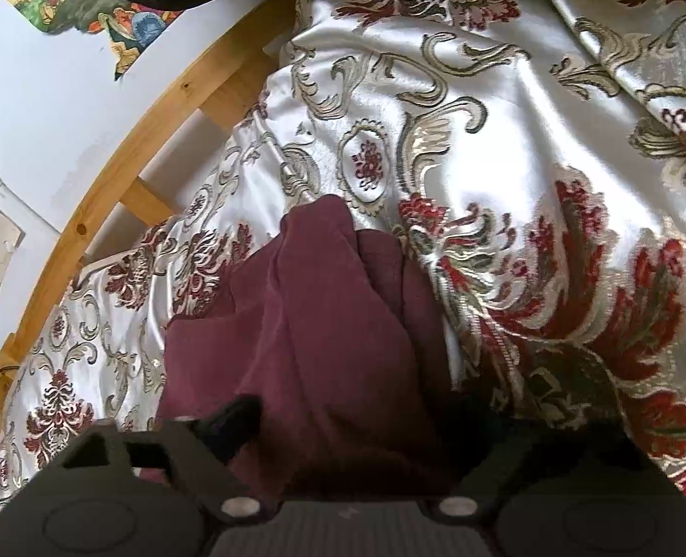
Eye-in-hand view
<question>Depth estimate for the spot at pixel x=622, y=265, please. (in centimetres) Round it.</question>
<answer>8cm</answer>
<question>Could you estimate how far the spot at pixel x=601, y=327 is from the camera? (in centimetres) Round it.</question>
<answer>9cm</answer>
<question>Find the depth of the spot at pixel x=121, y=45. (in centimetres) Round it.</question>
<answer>42cm</answer>
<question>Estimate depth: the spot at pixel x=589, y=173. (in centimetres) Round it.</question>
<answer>9cm</answer>
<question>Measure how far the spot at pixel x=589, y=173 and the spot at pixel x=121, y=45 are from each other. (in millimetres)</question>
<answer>625mm</answer>
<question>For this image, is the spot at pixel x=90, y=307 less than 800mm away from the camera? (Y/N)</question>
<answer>Y</answer>
